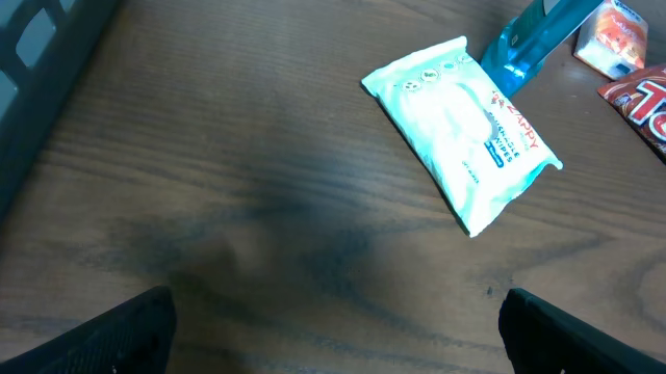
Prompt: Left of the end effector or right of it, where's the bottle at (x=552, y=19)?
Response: right

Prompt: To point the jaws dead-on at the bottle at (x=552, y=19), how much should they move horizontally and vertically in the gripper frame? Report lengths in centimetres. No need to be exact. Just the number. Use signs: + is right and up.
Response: [14, 8]

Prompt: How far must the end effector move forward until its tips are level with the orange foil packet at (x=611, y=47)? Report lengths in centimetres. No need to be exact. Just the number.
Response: 25

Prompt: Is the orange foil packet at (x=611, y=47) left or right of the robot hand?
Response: right

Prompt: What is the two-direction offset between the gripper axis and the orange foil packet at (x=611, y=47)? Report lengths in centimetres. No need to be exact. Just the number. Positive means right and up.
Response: [24, 5]

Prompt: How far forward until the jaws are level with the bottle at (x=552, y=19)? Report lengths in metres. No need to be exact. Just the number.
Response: 0.17

